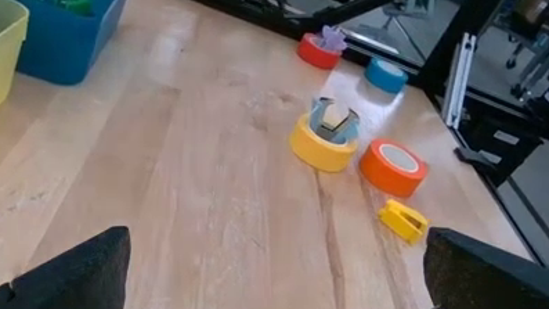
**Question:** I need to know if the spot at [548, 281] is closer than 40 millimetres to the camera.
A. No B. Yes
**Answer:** A.

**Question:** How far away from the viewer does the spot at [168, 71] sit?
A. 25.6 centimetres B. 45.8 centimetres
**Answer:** B.

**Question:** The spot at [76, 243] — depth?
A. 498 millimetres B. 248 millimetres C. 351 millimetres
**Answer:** B.

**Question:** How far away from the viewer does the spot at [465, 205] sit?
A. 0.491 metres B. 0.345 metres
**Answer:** A.

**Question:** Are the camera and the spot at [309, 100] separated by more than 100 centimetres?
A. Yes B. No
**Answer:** B.

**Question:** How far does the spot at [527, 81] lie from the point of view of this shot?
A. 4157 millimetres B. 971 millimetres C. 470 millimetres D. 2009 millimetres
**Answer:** A.

